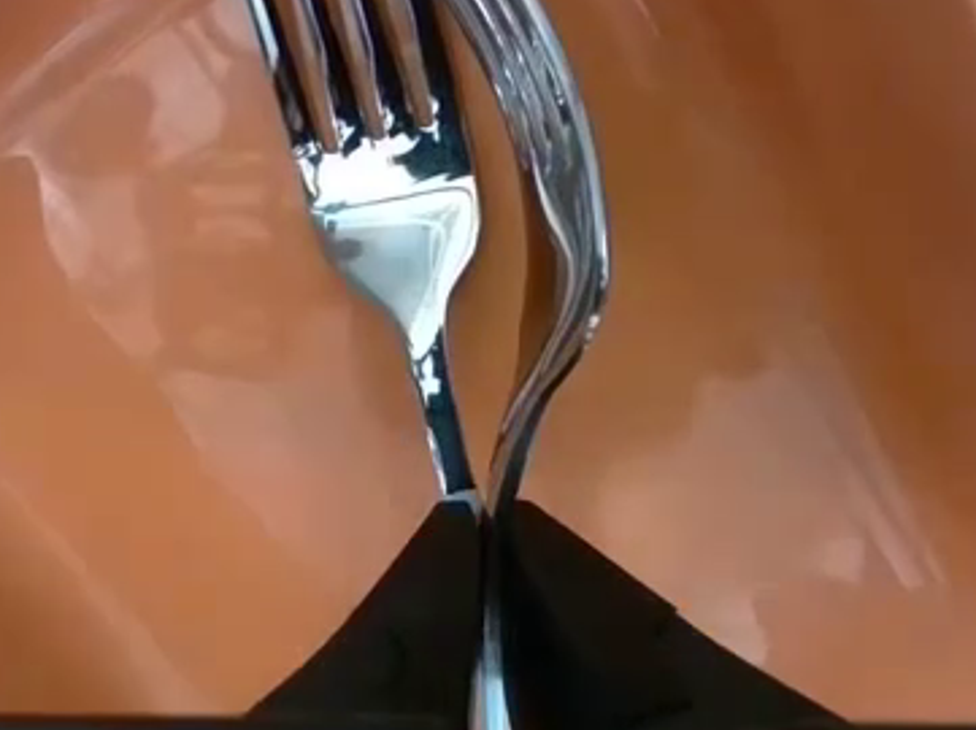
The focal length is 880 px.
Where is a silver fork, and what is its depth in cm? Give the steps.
Location: (369, 104)
Endpoints: (308, 209), (469, 161)
Apparent size = sqrt((469 - 308)**2 + (209 - 161)**2) = 168 px
Real size ~ 2.0 cm
Distance from the camera = focal length * real size / apparent size = 880 * 2.0 / 168 = 10.5 cm
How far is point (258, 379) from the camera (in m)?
0.12
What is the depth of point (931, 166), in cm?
10.0
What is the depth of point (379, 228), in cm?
10.8
